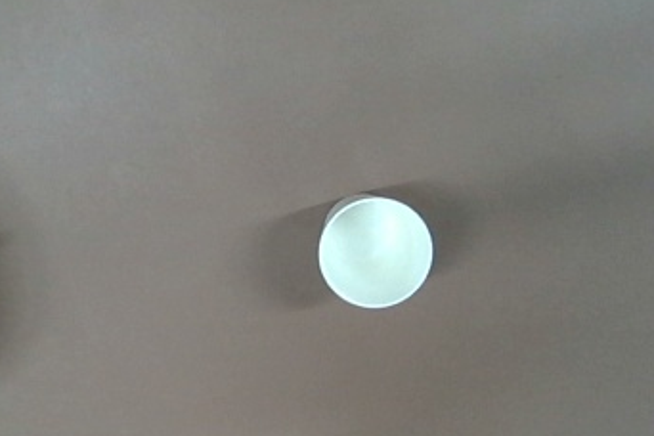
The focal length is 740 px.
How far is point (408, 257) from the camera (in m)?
0.503
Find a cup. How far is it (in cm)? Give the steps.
Location: (373, 255)
Opposite edges: (319, 244), (431, 260)
Span in the image = √((431 − 319)² + (260 − 244)²) = 113 px
True span ≈ 7.6 cm
Depth = focal length × true span ÷ span in the image = 740 × 7.6 ÷ 113 = 49.8 cm
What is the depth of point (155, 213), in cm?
58.9
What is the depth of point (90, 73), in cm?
56.3
